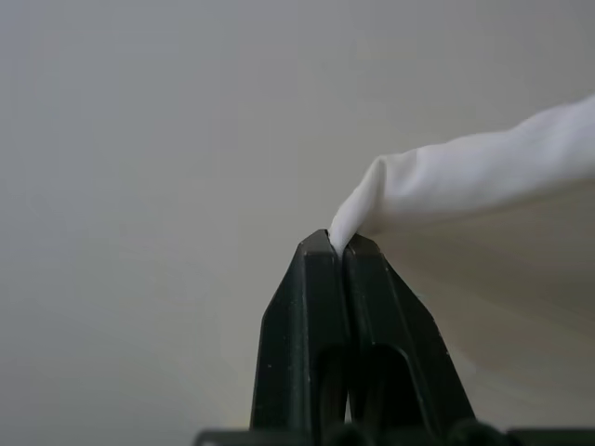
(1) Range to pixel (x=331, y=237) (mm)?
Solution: 88
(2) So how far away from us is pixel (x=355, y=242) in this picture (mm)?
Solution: 84
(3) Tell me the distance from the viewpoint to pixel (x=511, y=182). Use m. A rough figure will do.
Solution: 0.08
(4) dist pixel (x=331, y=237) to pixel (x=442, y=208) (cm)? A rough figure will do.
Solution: 3
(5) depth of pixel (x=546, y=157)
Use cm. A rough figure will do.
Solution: 8
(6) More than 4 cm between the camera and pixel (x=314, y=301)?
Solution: yes
